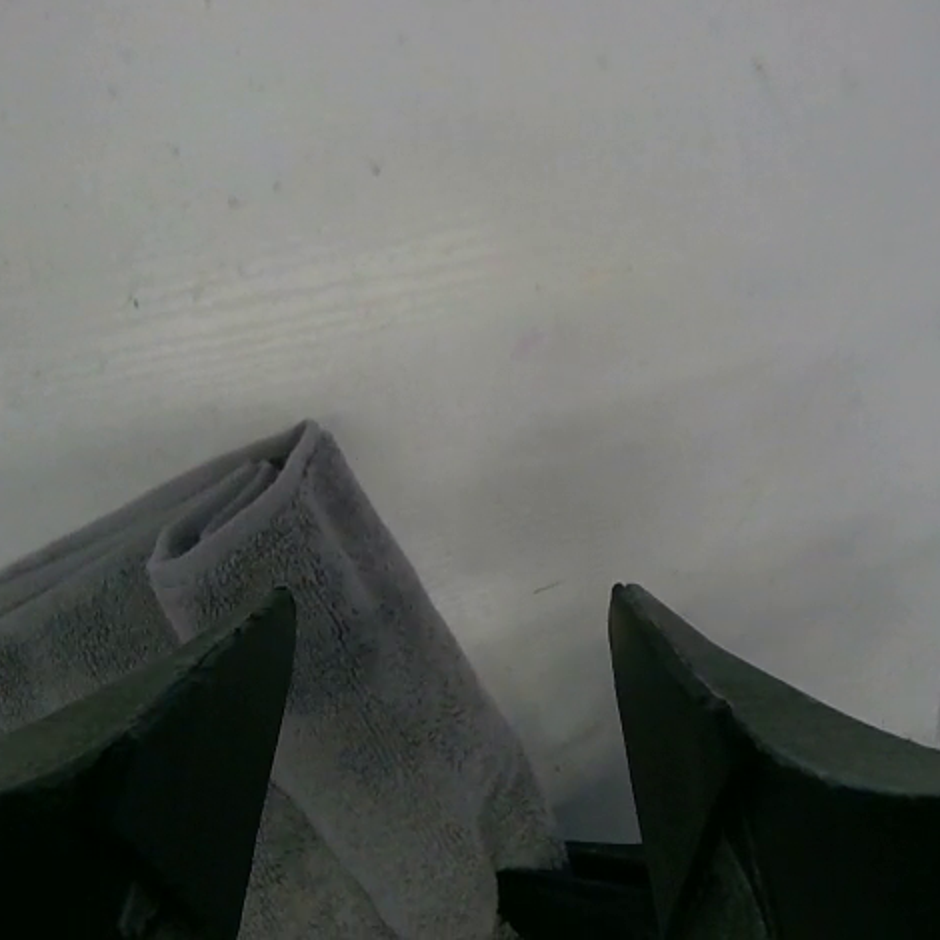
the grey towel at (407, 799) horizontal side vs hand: left
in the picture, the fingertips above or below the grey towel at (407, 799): above
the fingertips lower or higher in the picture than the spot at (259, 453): lower
